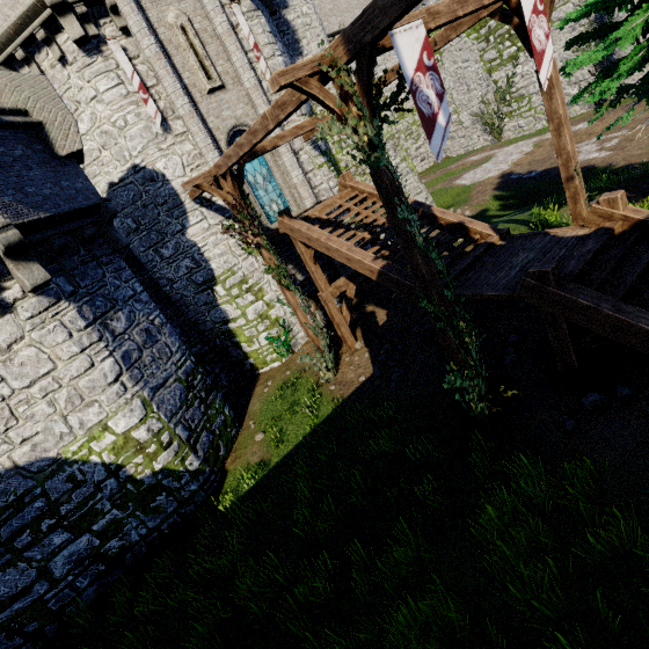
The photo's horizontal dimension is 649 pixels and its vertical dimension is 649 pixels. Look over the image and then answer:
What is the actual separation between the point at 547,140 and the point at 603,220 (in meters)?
20.6

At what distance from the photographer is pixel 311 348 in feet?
52.9

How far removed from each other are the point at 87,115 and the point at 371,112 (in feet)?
38.9

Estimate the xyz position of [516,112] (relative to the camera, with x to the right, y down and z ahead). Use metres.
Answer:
(15.27, -16.92, 30.07)

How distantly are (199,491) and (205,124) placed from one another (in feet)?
42.0

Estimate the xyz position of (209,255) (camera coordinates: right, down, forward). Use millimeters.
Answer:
(-4556, -2709, 14390)

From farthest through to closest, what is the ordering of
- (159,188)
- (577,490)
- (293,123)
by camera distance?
(293,123) > (159,188) > (577,490)

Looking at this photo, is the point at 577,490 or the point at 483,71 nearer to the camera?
the point at 577,490

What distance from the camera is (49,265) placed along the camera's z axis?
28.3ft

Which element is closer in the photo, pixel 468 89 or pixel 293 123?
pixel 293 123

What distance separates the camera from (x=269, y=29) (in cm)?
1505

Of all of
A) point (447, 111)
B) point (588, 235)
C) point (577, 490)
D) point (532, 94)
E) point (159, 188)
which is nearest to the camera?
point (577, 490)

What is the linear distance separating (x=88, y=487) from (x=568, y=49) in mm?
17230

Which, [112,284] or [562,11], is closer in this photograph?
[112,284]

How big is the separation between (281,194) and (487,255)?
9.33m

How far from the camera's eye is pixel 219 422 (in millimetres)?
12248

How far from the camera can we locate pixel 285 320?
16259mm

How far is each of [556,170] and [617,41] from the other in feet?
40.8

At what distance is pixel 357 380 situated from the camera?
40.7 feet

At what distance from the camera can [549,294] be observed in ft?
22.7

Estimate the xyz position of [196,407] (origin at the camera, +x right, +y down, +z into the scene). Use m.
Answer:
(-4.03, 2.60, 11.50)

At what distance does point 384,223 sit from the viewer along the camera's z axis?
12.1m

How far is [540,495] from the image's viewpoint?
600cm
